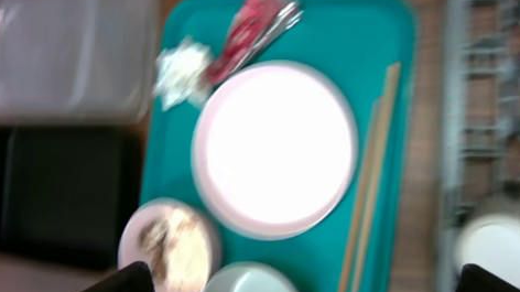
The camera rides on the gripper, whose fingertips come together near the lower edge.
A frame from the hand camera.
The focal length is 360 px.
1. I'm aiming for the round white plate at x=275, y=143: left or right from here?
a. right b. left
b
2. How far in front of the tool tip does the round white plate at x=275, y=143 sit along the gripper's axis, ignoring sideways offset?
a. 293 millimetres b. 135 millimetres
a
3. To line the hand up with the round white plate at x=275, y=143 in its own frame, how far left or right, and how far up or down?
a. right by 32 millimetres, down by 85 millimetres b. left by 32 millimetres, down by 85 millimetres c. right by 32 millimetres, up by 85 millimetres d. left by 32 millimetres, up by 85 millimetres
b
